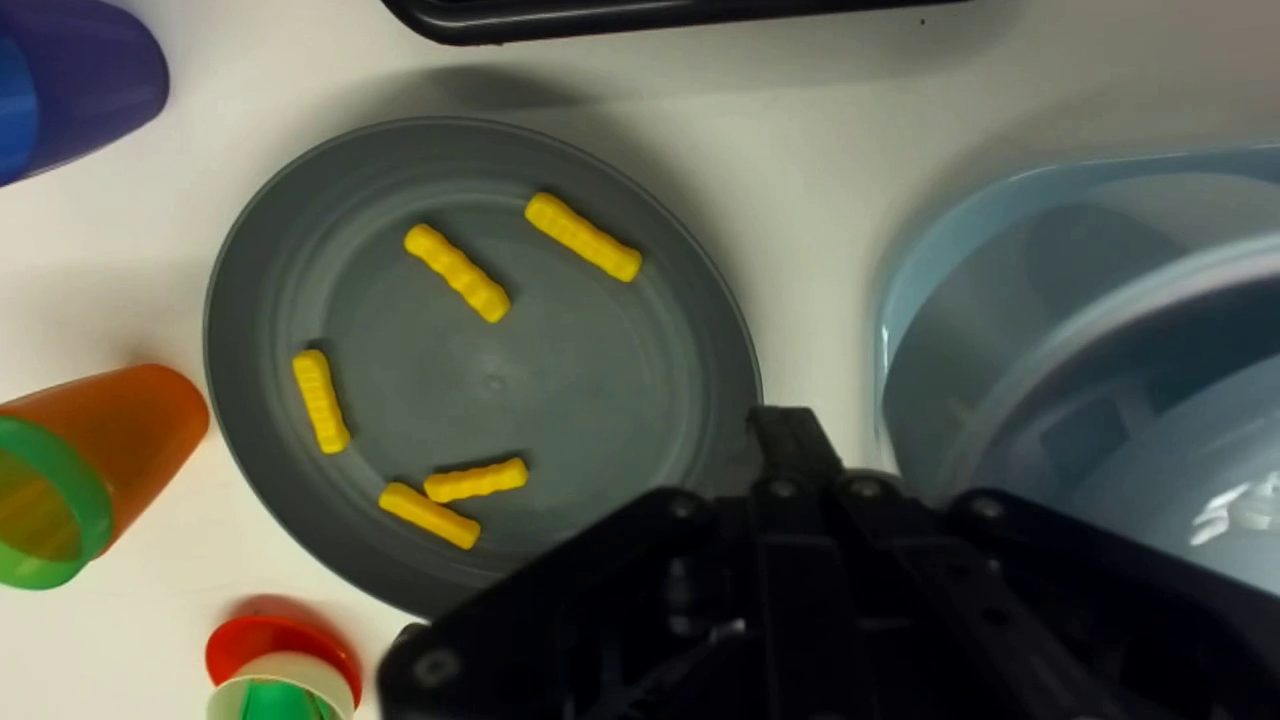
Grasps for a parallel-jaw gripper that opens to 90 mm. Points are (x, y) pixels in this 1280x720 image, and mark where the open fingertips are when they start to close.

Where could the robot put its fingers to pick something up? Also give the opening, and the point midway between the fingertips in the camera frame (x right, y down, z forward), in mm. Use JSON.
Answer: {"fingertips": [[441, 294], [486, 240]], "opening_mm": 35, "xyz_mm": [-80, -42, 326]}

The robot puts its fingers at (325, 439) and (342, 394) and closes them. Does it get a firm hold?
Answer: No

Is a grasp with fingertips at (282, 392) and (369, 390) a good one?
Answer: No

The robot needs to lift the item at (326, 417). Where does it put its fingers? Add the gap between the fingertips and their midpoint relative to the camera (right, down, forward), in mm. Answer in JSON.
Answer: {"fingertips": [[310, 335], [342, 458]], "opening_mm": 67, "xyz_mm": [-156, 19, 363]}

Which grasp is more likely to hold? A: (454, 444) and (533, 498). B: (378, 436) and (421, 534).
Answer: A

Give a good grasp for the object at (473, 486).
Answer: [[469, 445], [492, 501]]

